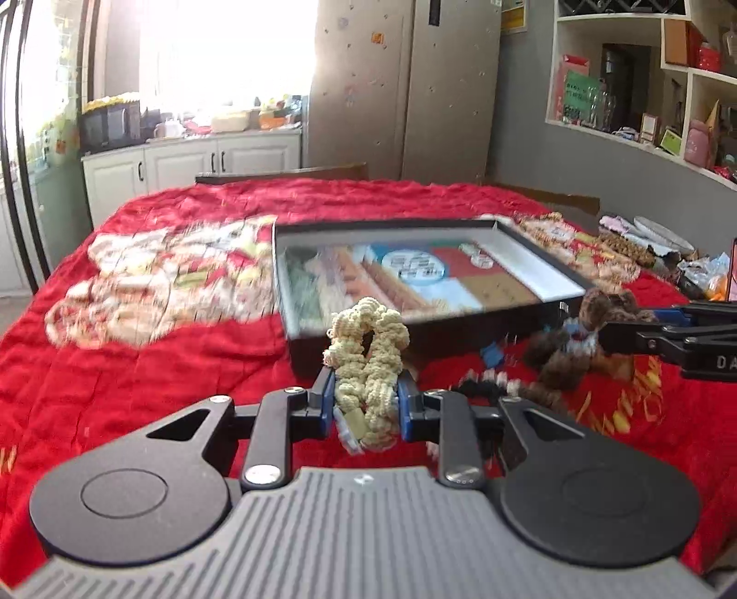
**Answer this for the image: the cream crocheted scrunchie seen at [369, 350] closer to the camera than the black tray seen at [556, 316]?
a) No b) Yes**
b

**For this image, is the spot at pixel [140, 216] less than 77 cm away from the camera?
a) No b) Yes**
b

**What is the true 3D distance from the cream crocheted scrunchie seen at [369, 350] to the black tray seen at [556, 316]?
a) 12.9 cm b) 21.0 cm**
b

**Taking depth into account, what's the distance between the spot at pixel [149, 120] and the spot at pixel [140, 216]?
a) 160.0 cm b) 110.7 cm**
a

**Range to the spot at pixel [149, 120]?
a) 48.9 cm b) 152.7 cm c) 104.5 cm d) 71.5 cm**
b

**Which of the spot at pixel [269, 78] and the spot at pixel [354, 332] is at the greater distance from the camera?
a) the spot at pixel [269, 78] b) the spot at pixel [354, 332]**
a

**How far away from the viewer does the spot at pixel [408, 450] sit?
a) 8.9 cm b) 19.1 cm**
b

